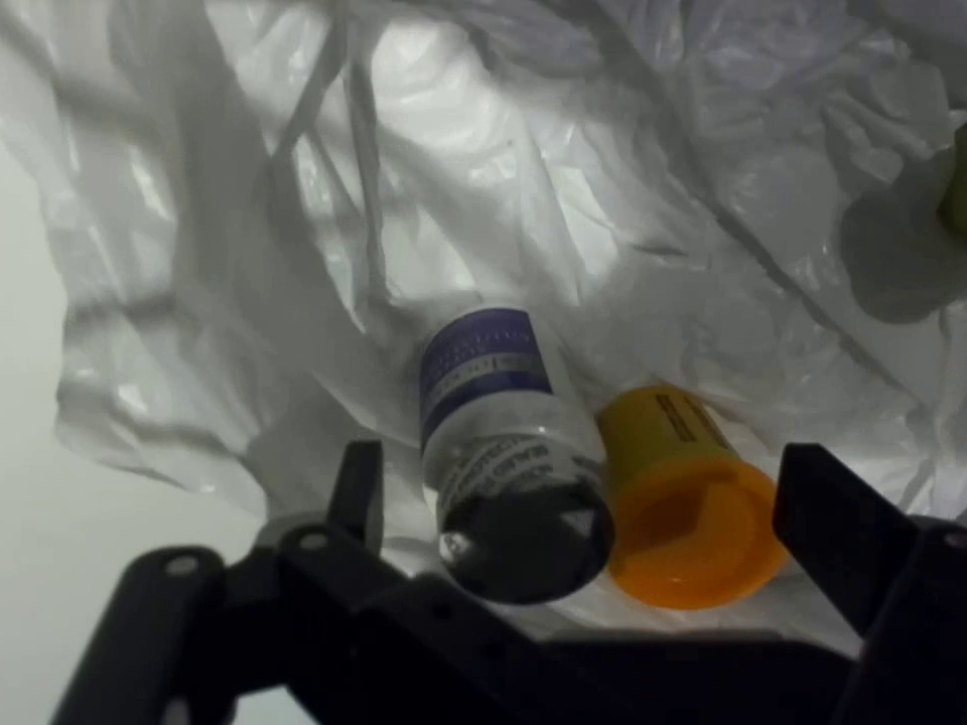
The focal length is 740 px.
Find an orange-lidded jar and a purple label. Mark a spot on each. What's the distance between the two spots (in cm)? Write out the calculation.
Orange-lidded jar: at (692, 535), depth ≈ 20.2 cm
Purple label: at (491, 374), depth ≈ 18.3 cm
Difference in the image plane ≈ 7.1 cm
Depth difference = 20.2 − 18.3 = 1.9 cm
Distance = √(difference in the image plane² + depth difference²) = √(7.1² + 1.9²) = 7.3 cm
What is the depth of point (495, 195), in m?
0.201
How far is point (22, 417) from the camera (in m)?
0.245
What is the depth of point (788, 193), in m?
0.203
